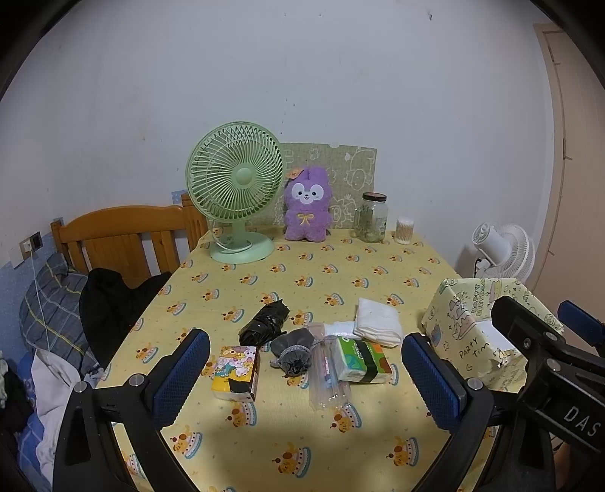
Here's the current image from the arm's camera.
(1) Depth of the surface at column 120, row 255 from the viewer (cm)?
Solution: 73.9
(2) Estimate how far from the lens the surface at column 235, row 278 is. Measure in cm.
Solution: 48.3
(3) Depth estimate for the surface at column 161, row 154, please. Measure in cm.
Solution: 61.1
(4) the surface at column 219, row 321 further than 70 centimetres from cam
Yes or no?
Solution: No.
